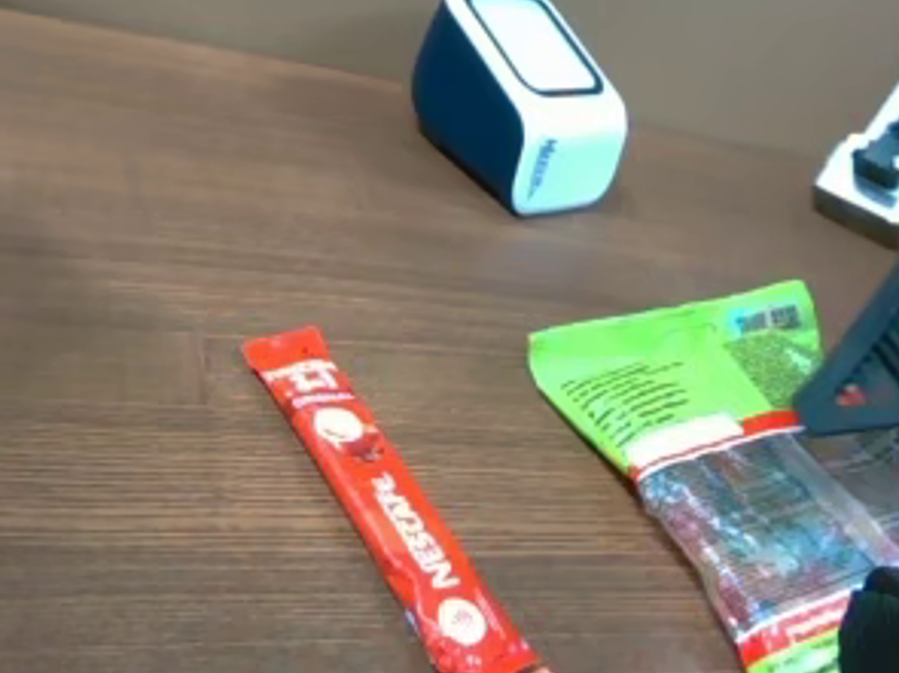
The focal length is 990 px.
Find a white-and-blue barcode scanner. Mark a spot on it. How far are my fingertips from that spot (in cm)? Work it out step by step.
Where the fingertips would meet: at (341, 624), depth: about 9.5 cm
White-and-blue barcode scanner: at (519, 105), depth: about 51.8 cm
Ahead = object depth - fingertip depth = 51.8 - 9.5 = 42.3 cm
Right of the fingertips: about 8.9 cm
Down from the fingertips: about -12.3 cm
Straight-line distance = sqrt(ahead^2 + right^2 + down^2) = sqrt(42.3^2 + 8.9^2 + (-12.3)^2) = 44.9 cm
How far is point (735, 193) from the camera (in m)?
0.669
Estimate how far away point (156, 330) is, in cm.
38.1
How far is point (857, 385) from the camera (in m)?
0.346
